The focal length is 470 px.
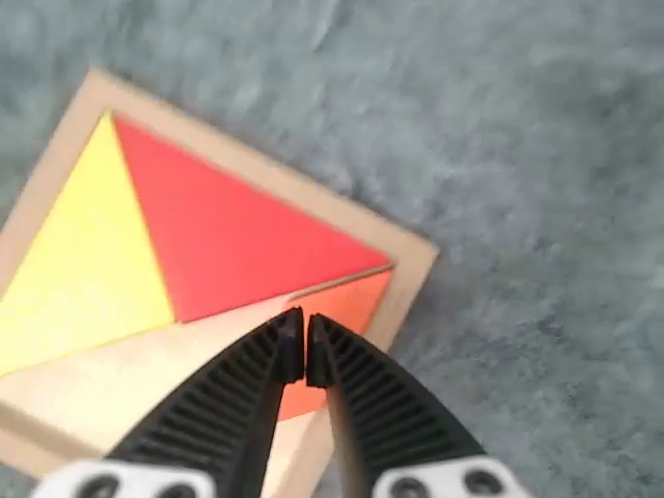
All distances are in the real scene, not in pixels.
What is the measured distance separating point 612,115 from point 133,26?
164 millimetres

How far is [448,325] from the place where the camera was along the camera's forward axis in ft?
0.527

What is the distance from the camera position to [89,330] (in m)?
0.149

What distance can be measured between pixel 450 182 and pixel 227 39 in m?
0.089

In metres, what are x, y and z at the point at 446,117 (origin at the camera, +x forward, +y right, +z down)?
(0.160, 0.041, -0.043)

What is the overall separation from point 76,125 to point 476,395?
0.158m

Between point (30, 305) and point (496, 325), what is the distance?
15.1cm

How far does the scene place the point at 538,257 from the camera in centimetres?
16.1

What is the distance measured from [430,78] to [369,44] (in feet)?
0.077

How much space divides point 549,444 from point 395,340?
0.064 metres

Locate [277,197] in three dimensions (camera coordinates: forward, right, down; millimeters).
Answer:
(149, -16, -15)

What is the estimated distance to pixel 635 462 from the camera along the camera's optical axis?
16.3 centimetres

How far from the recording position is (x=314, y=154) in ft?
0.522

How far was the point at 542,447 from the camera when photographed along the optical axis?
0.531 ft

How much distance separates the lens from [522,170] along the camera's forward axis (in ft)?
0.528

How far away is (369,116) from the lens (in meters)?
0.160

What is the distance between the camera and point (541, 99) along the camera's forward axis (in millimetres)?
161

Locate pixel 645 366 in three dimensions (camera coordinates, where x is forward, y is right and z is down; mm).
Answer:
(163, 110, 42)
